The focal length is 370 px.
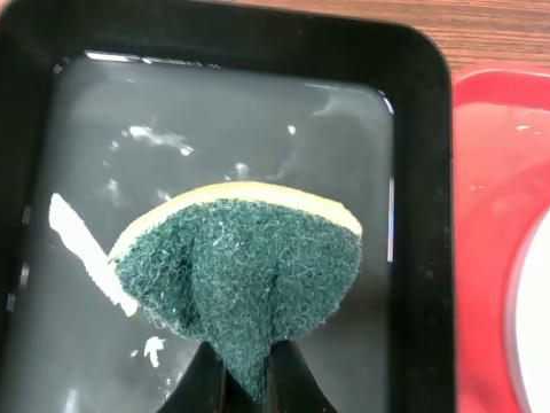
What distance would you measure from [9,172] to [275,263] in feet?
0.433

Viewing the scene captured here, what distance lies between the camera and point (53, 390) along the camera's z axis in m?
0.152

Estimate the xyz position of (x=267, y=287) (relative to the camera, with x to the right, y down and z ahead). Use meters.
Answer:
(-0.002, 0.018, 0.084)

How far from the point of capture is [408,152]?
0.587ft

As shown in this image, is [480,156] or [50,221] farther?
[480,156]

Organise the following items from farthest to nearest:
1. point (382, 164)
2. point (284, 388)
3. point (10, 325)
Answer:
point (382, 164)
point (10, 325)
point (284, 388)

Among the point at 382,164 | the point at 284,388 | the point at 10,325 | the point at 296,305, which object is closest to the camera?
the point at 284,388

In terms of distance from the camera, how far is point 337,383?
0.169 meters

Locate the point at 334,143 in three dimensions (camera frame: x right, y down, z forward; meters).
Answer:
(0.029, -0.031, 0.189)

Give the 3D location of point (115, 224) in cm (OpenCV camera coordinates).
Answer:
(-7.4, 0.8, 16.8)

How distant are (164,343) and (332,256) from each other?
109mm

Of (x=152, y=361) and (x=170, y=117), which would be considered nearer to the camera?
(x=152, y=361)

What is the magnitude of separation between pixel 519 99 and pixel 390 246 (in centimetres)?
10.7

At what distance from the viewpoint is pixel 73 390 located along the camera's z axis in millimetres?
153

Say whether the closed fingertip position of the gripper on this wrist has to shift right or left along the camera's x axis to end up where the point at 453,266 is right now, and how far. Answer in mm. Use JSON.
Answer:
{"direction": "right", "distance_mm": 74}

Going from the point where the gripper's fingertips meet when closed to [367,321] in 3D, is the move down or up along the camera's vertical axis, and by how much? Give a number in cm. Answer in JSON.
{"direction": "down", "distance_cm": 1.9}

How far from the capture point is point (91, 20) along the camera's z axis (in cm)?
15.9

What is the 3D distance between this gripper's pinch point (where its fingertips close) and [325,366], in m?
0.089

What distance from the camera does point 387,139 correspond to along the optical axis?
0.193 meters

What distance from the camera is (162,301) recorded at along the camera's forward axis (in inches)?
3.31

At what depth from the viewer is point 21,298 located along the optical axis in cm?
15.6

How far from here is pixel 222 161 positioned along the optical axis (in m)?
0.180

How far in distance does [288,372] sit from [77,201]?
142 millimetres

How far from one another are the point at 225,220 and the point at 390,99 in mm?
142

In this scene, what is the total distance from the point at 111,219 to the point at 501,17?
0.240 metres

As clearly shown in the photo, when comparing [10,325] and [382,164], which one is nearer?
[10,325]

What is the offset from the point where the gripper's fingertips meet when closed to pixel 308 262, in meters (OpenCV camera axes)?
(0.015, -0.021, -0.008)
